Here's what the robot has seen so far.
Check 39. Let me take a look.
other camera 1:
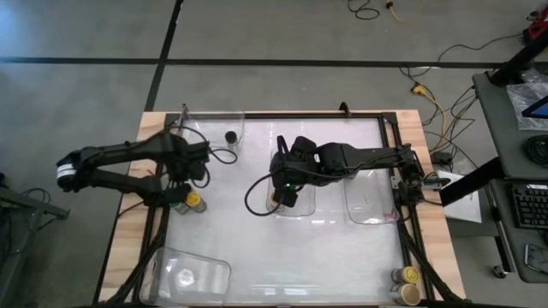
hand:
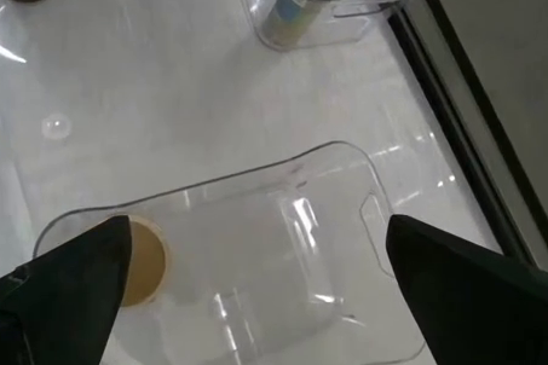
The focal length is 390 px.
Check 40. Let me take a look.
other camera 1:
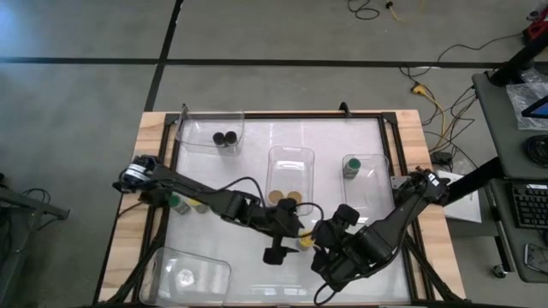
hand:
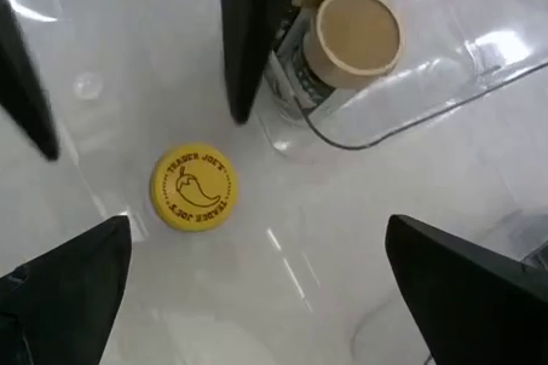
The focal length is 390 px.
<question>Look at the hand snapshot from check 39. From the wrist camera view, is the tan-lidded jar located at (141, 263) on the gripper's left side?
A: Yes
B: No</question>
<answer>A: Yes</answer>
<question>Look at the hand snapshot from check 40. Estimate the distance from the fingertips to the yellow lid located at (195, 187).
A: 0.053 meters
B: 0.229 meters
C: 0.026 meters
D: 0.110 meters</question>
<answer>D: 0.110 meters</answer>
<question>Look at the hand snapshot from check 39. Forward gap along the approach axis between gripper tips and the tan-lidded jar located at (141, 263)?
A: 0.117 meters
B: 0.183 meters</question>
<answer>A: 0.117 meters</answer>
